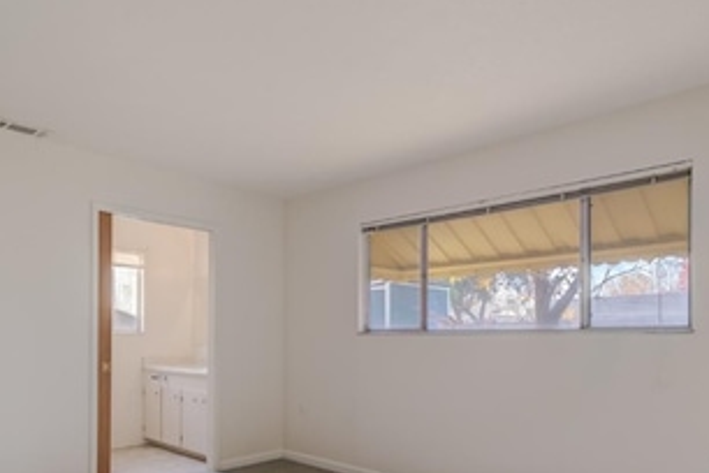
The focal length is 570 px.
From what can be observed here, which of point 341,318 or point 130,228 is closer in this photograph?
point 341,318

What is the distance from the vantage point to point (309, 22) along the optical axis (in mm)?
2562

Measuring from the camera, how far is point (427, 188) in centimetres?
441

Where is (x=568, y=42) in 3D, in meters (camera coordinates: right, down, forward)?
(0.97, -0.84, 2.65)

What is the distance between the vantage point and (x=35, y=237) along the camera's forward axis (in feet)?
13.2

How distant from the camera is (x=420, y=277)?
14.7 feet

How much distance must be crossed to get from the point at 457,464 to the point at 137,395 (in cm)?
380

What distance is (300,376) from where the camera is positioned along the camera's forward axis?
205 inches

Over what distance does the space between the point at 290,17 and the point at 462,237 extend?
221 cm

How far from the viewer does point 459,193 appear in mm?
4165

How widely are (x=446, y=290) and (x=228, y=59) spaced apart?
7.42ft

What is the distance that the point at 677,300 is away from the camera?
302 cm

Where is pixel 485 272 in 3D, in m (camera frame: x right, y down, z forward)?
(0.95, 0.28, 4.03)

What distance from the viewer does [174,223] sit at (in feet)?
15.7

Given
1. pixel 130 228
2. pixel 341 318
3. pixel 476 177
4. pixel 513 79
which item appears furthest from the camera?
pixel 130 228

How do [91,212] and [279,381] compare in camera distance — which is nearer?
[91,212]

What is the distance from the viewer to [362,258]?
15.9ft

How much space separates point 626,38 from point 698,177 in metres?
0.91

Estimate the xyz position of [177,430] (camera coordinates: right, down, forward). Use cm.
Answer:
(-172, 193, 553)

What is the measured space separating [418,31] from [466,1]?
0.28 metres

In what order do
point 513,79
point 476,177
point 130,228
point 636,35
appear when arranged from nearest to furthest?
point 636,35 < point 513,79 < point 476,177 < point 130,228

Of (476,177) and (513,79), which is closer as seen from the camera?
(513,79)

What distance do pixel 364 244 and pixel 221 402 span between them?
6.06 ft
